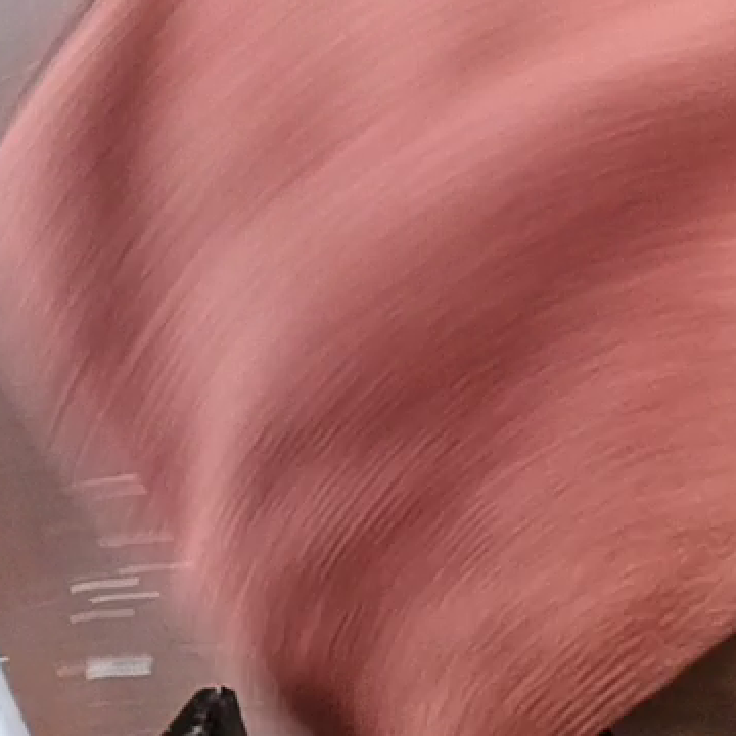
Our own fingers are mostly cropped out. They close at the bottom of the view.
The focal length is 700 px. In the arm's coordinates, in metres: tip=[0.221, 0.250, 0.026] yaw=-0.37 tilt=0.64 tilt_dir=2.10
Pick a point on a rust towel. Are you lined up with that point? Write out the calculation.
Rust towel: pixel (510, 242)
Going straight down, the gripper lands at: (383, 723)
Error right in the picture ≈ 0.018 m
Error up in the picture ≈ 0.068 m
Picture right, in the arm's axes = (cos(yaw), sin(yaw)) = (cos(-0.37), sin(-0.37)) = (0.932, -0.362)
Picture up, in the arm's axes = (-sin(yaw), cos(yaw)) = (0.362, 0.932)
Move = error right × picture right + error up × picture up = 0.018 × (0.932, -0.362) + 0.068 × (0.362, 0.932) = (0.041, 0.057) m
Goal = tip + move = (0.221, 0.250) + (0.041, 0.057) = (0.262, 0.307) m
Distance to move = √(0.041² + 0.057²) = 0.070 m
Lined up (within 0.02 m)? 0.070 ≥ 0.02, so no
